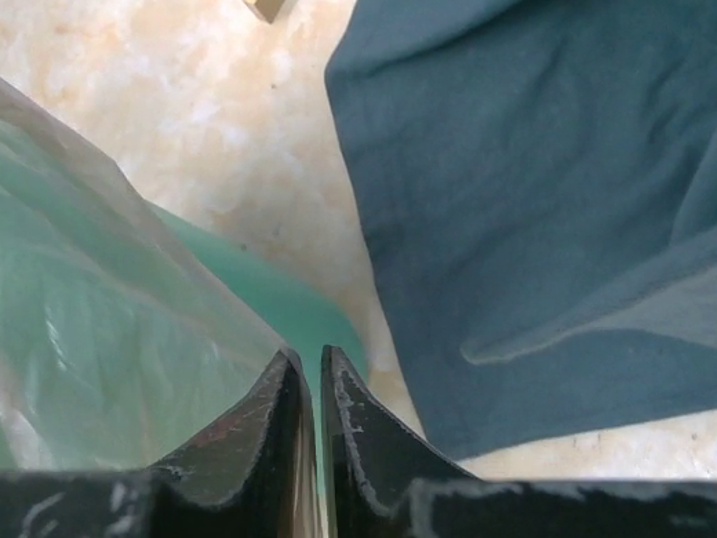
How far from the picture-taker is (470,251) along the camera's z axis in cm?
33.0

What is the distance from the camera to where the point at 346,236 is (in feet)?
1.18

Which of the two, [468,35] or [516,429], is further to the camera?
[468,35]

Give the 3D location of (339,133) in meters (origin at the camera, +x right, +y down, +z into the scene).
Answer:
(-0.012, -0.084, 0.369)

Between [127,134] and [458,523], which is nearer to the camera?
[458,523]

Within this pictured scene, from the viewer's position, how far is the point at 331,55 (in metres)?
0.38

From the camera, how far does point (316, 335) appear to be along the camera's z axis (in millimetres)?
305

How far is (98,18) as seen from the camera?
45.9 cm

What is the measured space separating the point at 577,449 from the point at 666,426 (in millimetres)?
42

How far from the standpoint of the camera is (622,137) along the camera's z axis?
317 millimetres

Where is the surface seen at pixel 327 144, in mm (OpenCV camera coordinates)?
(-20, -78, 374)

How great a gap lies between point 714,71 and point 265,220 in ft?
0.84

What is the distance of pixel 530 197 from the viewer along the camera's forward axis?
12.84 inches

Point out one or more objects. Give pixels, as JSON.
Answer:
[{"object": "green bin wall", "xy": [280, 301]}]

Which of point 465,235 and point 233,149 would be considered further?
point 233,149

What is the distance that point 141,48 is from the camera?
439 millimetres

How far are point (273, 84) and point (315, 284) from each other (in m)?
0.14
